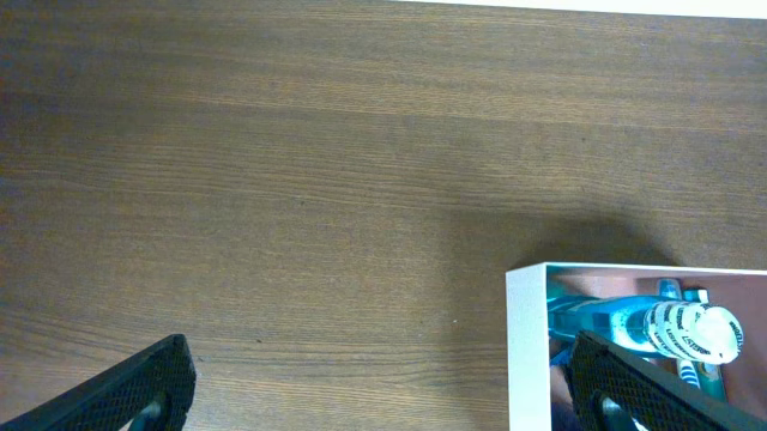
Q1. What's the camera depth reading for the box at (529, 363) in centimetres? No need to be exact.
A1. The depth is 31 cm.

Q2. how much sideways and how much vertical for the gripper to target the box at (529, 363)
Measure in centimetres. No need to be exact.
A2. 12 cm right and 17 cm down should do it.

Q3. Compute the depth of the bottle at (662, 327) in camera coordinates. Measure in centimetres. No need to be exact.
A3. Somewhere near 23 cm.

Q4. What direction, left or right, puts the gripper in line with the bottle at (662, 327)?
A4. The bottle at (662, 327)? right.

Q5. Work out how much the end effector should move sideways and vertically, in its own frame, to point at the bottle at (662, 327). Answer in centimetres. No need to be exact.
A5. The sideways and vertical offset from the gripper's axis to the bottle at (662, 327) is 16 cm right and 9 cm down.

